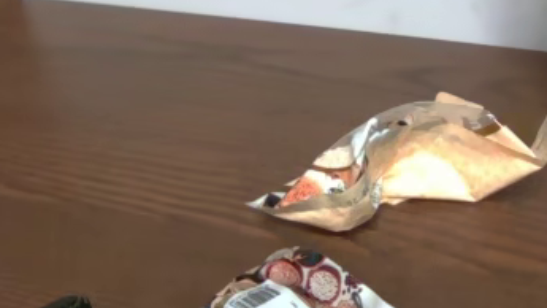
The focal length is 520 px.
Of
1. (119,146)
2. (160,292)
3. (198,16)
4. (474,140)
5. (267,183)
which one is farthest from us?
(198,16)

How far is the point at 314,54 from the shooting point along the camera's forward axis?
0.553m

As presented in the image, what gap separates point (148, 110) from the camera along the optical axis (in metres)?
0.471

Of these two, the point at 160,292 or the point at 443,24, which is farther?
the point at 443,24

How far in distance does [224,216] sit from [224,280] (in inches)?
2.18

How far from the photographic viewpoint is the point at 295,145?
41.9 centimetres

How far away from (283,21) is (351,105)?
0.208 m

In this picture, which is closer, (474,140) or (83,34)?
(474,140)

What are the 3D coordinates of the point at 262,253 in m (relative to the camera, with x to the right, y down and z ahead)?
(-0.006, 0.062, 0.327)

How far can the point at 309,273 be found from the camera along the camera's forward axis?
27.3cm

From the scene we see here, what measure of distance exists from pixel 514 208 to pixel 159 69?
36.3 centimetres

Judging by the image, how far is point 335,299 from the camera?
10.14 inches

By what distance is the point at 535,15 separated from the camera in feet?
1.755

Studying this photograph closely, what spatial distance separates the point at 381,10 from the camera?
0.585 m

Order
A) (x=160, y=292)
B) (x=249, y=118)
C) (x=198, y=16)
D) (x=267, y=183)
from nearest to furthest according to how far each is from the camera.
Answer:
1. (x=160, y=292)
2. (x=267, y=183)
3. (x=249, y=118)
4. (x=198, y=16)

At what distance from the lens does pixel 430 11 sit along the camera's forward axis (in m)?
0.568

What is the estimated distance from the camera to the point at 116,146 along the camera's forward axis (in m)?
0.427

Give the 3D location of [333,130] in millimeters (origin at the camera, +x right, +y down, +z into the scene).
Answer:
(52, -20, 434)

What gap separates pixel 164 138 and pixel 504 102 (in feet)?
1.019

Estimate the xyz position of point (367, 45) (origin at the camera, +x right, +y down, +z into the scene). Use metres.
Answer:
(0.107, -0.123, 0.574)

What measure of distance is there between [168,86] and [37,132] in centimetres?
11.9

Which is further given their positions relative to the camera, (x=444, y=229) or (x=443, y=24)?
(x=443, y=24)

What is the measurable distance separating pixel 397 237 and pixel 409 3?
0.338 metres
